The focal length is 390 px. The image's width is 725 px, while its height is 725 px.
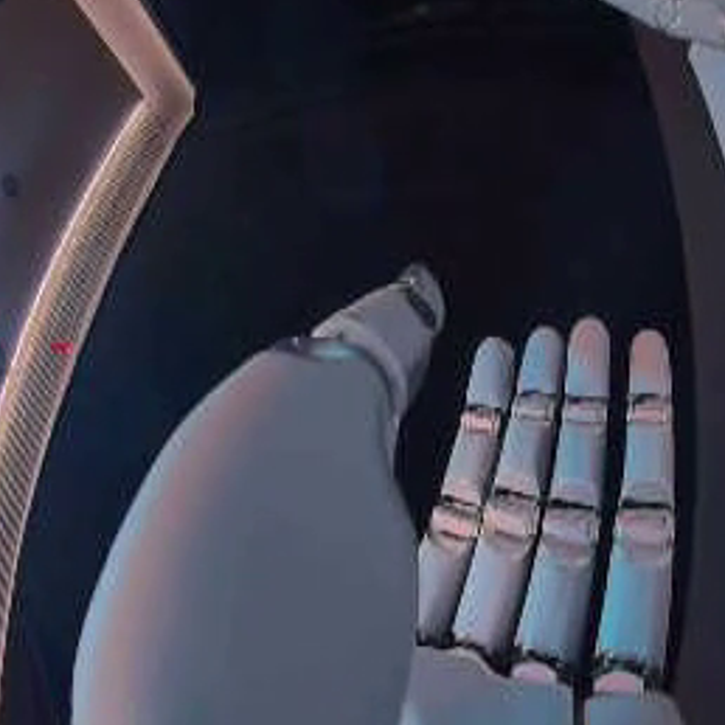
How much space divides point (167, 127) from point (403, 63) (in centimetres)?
116.7

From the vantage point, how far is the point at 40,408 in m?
1.197

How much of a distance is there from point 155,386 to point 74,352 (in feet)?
2.045

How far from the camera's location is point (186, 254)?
1.225m

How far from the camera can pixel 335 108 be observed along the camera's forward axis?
1.176 metres

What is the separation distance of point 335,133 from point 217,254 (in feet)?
1.543

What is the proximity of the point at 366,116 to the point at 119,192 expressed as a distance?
1.127m

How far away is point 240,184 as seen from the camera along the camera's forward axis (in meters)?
1.243

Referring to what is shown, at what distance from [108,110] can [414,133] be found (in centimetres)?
137.2

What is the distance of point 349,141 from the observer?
107.4cm

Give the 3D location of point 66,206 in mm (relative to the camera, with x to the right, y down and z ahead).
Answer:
(-1201, -546, 1257)

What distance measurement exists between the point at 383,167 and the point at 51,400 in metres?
1.416

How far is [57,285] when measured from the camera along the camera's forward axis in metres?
1.251

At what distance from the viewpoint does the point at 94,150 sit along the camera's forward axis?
1.333 m

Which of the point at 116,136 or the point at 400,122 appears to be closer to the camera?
the point at 400,122

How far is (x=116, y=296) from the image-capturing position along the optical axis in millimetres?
1354

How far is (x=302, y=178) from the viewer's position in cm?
110.5

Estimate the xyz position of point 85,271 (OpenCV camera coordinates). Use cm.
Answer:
(-114.2, -33.5, 134.2)

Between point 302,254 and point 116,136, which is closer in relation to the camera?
point 302,254

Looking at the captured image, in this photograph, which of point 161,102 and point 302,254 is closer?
point 302,254

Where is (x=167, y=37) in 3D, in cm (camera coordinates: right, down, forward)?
(-94.4, -129.8, 151.0)
